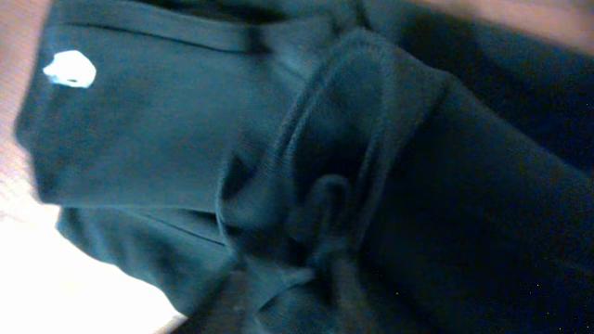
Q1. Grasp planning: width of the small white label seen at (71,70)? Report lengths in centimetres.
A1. 2 centimetres

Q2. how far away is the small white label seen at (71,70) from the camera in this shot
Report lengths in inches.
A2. 5 inches

